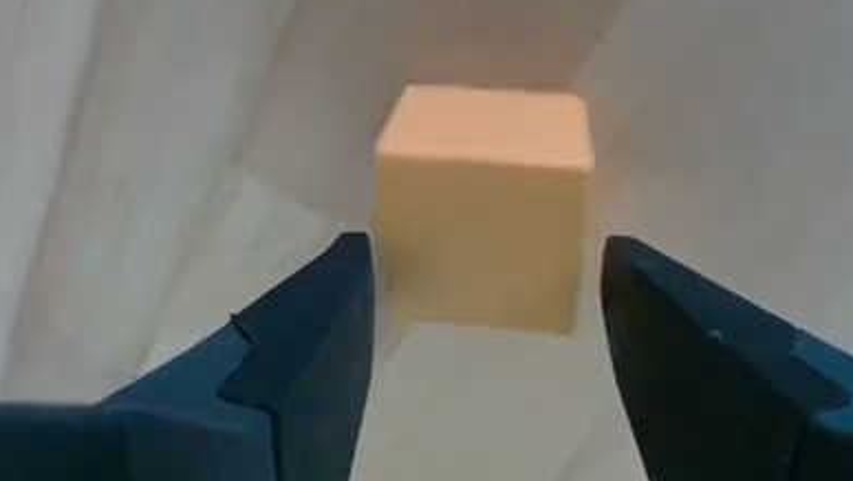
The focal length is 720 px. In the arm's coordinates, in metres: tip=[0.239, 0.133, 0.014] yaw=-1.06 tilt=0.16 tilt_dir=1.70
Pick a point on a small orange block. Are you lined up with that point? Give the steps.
Small orange block: at (481, 204)
Where the gripper would land: (491, 274)
Error right in the picture: about -0.001 m
Error up in the picture: about 0.014 m
Picture right, in the arm's axes = (cos(yaw), sin(yaw)) = (cos(-1.06), sin(-1.06)) = (0.489, -0.872)
Picture up, in the arm's axes = (-sin(yaw), cos(yaw)) = (0.872, 0.489)
Move = error right * picture right + error up * picture up = -0.001 * (0.489, -0.872) + 0.014 * (0.872, 0.489) = (0.012, 0.008) m
Target = tip + move = (0.239, 0.133) + (0.012, 0.008) = (0.251, 0.141) m
Length of the move = sqrt(0.012^2 + 0.008^2) = 0.014 m
Lined up (within 0.02 m)? 0.014 < 0.02, so yes
